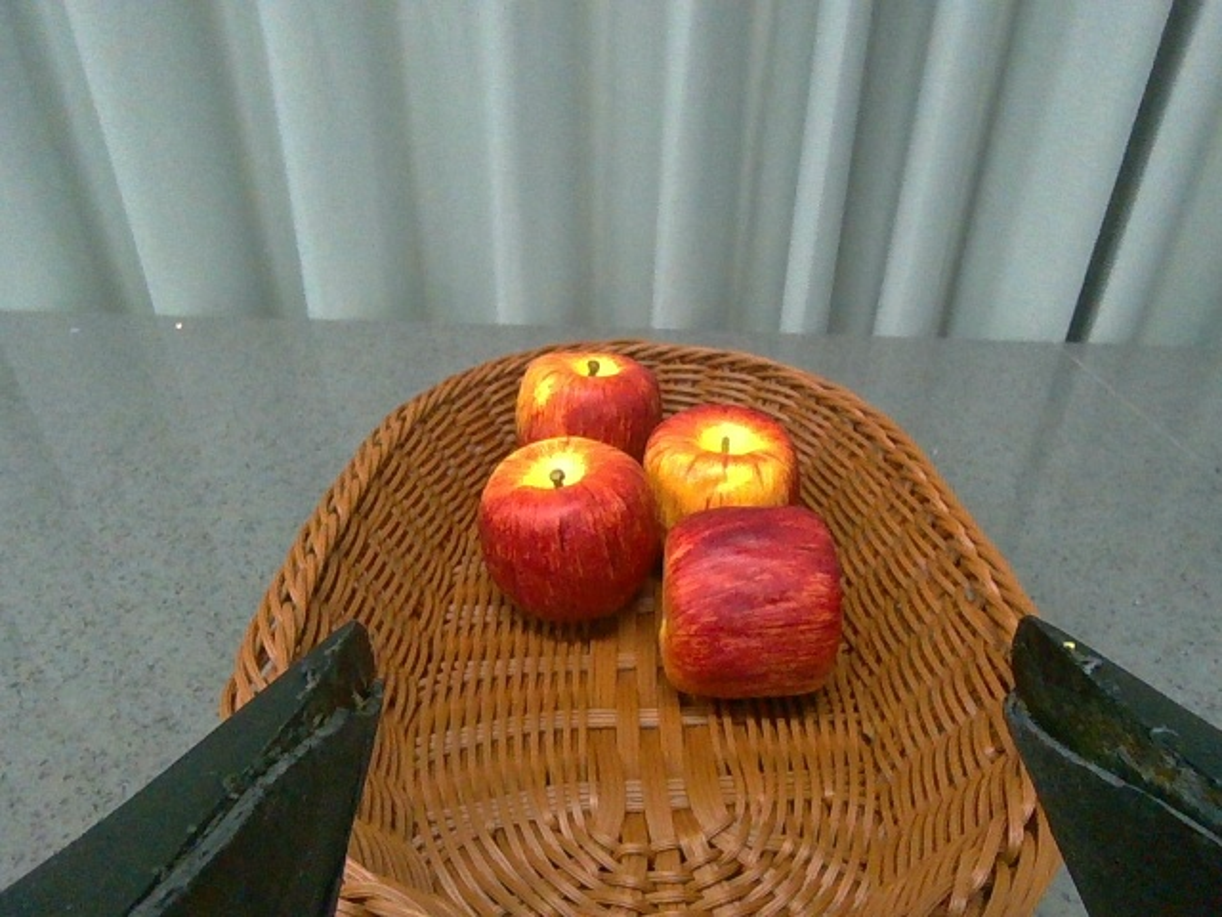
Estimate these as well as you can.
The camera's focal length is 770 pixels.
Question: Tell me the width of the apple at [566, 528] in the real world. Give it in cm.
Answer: Best guess: 6.6 centimeters.

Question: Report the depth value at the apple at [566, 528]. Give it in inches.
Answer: 10.8 inches from the camera.

